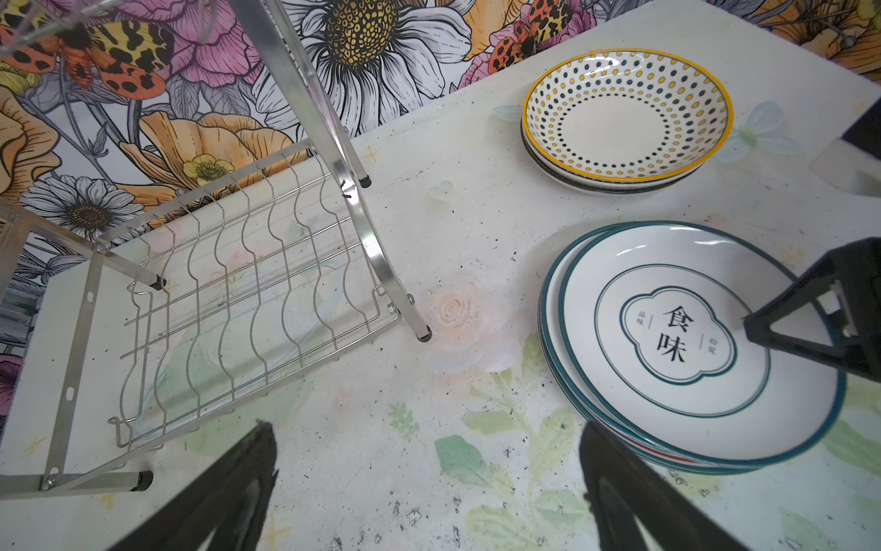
**Question:** The dish rack seen at x=258, y=283, left or right of the fingertips, and how much, in inches? A rough figure will do.
**Answer:** Left: 8 inches

**Question:** Does the Chinese-character plate seen at x=726, y=402 lie on the left-hand or right-hand side of the gripper?
**Answer:** Right

**Question:** wrist view, fingers at the dotted plate seen at x=625, y=113, up or down?
**Answer:** Up

